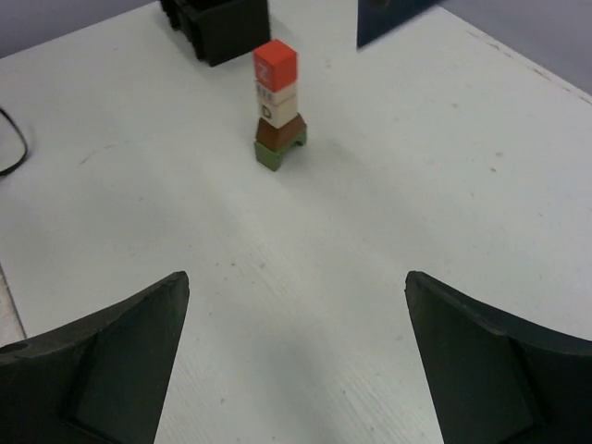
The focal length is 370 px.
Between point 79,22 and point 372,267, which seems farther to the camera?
point 79,22

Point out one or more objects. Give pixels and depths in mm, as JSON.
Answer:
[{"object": "red cube", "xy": [275, 65], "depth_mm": 318}, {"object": "tan cubes", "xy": [279, 103], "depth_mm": 353}]

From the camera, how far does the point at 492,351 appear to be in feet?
0.271

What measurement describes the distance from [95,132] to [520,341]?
0.502 meters

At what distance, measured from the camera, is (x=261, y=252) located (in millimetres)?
363

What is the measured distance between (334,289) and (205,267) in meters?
0.126

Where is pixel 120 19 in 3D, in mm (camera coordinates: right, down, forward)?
(-293, -334, 577)

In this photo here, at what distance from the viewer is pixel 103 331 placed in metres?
0.085

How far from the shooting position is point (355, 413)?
0.290 metres

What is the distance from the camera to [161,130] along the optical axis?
449 mm

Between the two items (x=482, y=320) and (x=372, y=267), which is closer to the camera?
(x=482, y=320)

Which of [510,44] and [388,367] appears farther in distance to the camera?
[510,44]

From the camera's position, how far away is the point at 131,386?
97 mm

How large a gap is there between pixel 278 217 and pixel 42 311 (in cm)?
23.9

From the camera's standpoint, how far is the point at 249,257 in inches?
14.17

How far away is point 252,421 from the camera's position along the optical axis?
0.287 m

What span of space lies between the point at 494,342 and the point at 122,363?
0.091 metres

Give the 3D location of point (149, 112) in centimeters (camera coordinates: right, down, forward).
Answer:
(-19.9, -14.9, 46.7)
